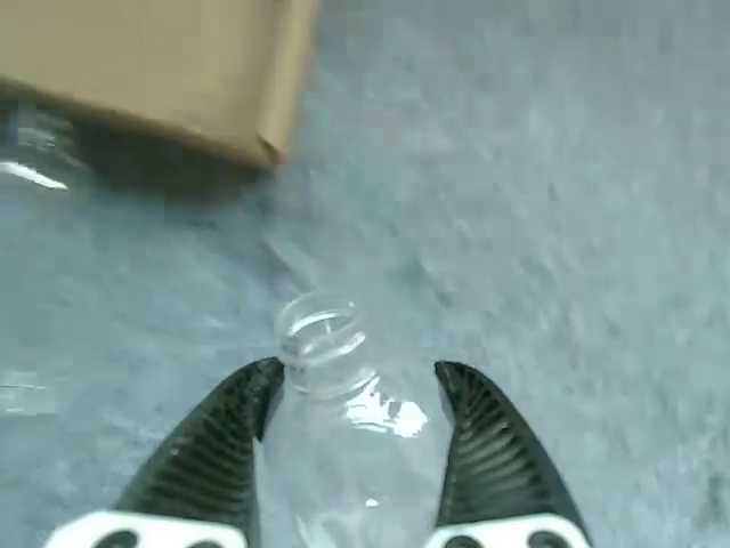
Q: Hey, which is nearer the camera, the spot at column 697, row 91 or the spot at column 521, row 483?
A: the spot at column 521, row 483
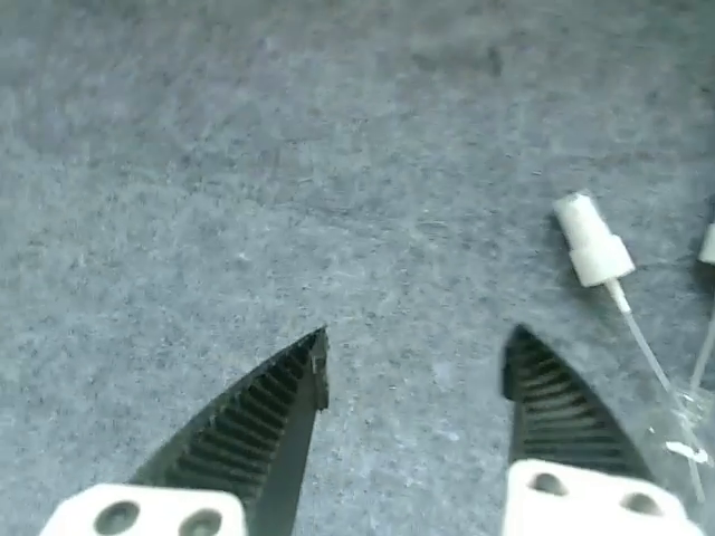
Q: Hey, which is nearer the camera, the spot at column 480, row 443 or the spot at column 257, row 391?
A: the spot at column 257, row 391
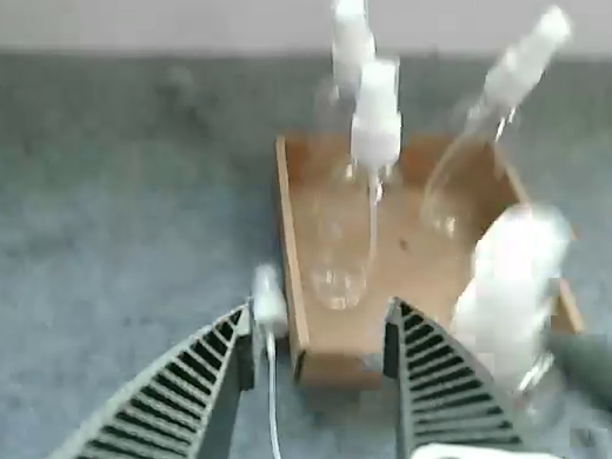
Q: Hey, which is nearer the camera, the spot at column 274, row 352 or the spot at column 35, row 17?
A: the spot at column 274, row 352
